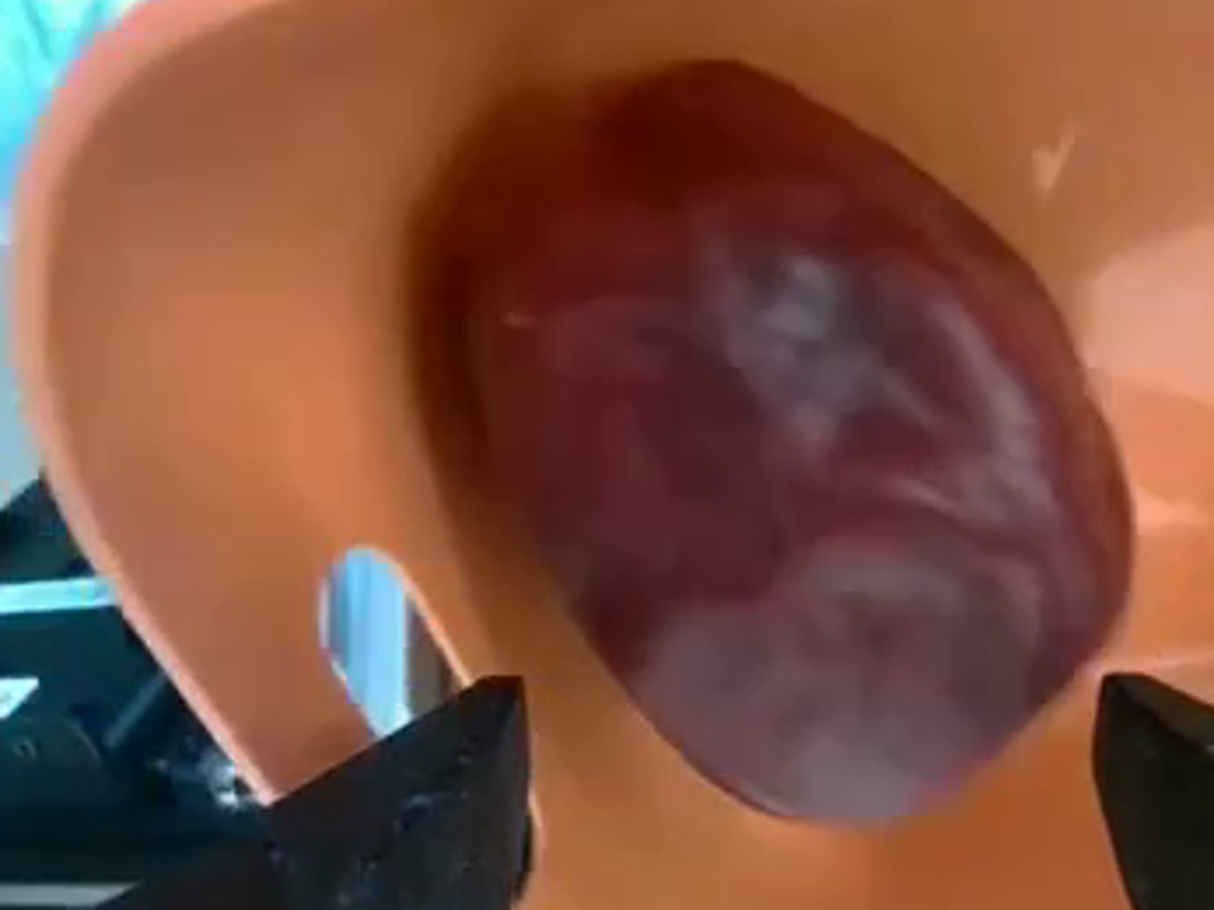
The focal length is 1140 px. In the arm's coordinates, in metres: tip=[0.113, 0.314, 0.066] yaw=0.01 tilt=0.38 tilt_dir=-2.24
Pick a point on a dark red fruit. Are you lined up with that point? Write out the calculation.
Dark red fruit: at (792, 481)
Where the gripper would land: (856, 608)
Offset right in the picture ≈ -0.009 m
Offset up in the picture ≈ 0.014 m
Picture right, in the arm's axes = (cos(yaw), sin(yaw)) = (cos(0.01), sin(0.01)) = (1.000, 0.010)
Picture up, in the arm's axes = (-sin(yaw), cos(yaw)) = (-0.010, 1.000)
Move = offset right · picture right + offset up · picture up = -0.009 · (1.000, 0.010) + 0.014 · (-0.010, 1.000) = (-0.009, 0.014) m
Goal = tip + move = (0.113, 0.314) + (-0.009, 0.014) = (0.104, 0.328) m
Distance to move = √((-0.009)² + 0.014²) = 0.017 m
Lined up (within 0.02 m)? 0.017 < 0.02, so yes
